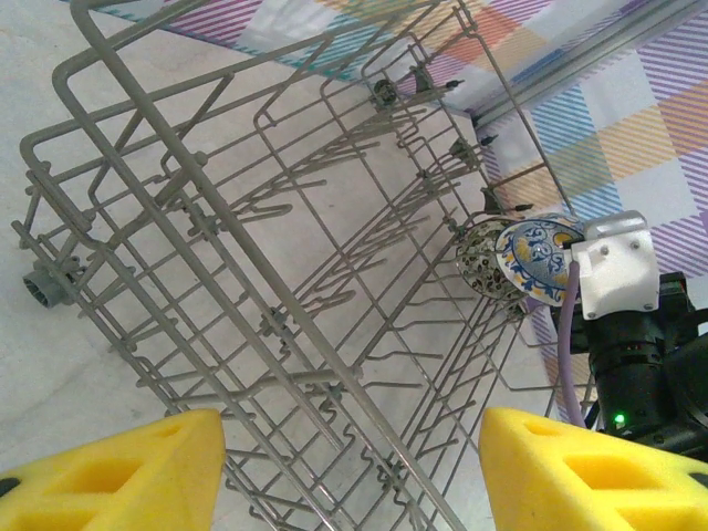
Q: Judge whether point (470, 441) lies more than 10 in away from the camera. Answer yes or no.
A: yes
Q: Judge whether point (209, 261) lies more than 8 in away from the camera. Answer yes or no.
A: yes
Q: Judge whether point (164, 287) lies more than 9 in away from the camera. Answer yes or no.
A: yes
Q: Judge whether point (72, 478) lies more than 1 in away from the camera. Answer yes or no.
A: yes
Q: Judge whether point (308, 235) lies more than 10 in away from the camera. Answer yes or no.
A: yes
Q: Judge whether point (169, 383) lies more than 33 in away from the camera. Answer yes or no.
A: no
